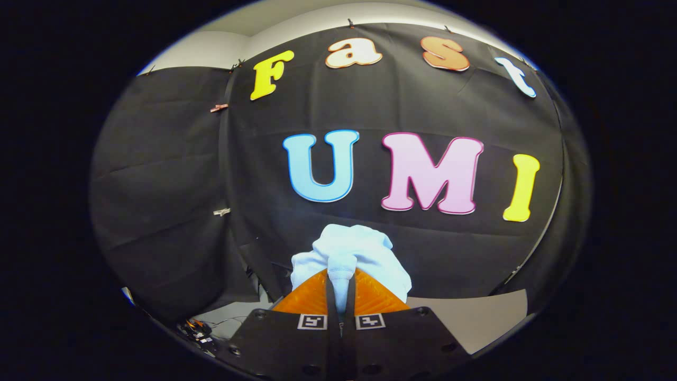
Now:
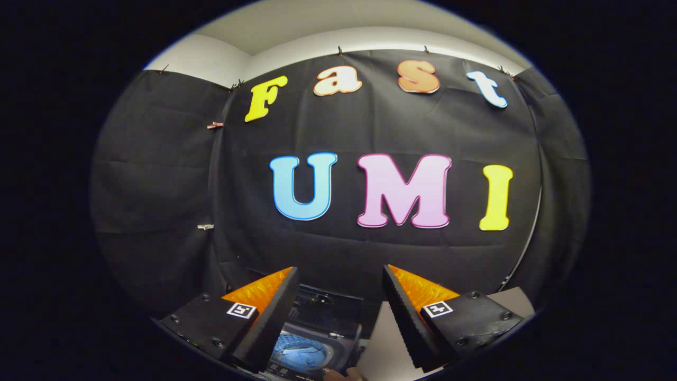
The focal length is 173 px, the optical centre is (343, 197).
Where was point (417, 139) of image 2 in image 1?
[447, 119]
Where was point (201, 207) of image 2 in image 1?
[215, 193]
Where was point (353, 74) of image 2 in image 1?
[370, 46]
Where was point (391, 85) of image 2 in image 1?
[416, 59]
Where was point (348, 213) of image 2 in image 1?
[372, 195]
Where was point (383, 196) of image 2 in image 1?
[410, 178]
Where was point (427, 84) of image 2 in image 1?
[455, 62]
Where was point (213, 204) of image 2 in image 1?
[227, 188]
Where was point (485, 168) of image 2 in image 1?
[515, 157]
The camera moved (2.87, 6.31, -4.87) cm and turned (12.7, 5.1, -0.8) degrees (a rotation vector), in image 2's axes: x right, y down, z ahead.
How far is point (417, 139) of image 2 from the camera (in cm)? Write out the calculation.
In image 1: (447, 119)
Lens distortion: too large to triangulate
Depth by eye: about 58.8 cm
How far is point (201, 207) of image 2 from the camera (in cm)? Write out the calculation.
In image 1: (215, 193)
Lens distortion: too large to triangulate
Depth by eye: about 77.3 cm
